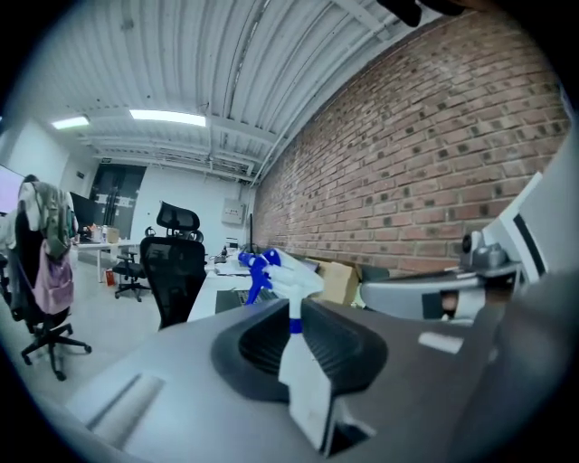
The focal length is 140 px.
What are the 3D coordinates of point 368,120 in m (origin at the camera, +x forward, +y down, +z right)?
(0.611, -0.645, 0.449)

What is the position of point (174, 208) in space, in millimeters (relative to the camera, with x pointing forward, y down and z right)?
(684, -137, -719)

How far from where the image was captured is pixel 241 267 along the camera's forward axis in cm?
121.6

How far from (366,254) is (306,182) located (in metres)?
0.818

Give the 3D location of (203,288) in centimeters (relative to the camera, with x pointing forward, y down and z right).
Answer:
(64.7, 31.6, -48.8)

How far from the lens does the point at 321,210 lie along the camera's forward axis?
920 millimetres

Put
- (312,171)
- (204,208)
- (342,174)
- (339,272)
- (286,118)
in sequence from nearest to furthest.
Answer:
(339,272), (342,174), (312,171), (286,118), (204,208)

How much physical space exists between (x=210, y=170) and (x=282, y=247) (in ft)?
7.813

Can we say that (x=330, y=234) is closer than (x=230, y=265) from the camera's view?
Yes

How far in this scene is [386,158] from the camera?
0.527m

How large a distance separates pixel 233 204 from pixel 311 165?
2.271m

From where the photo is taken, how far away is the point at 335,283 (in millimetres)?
450

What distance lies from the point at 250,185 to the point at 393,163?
9.947ft

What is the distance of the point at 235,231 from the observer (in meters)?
2.862

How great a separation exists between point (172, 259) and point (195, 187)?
254.7 centimetres

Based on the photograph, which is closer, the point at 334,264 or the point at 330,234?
the point at 334,264

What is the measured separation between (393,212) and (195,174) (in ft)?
11.225

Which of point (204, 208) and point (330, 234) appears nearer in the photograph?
point (330, 234)

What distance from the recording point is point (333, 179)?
33.58 inches

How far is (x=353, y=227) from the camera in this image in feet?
2.207

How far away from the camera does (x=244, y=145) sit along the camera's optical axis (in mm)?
2143

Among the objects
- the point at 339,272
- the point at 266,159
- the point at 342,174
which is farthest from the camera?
the point at 266,159

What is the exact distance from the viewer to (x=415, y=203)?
41.2 centimetres
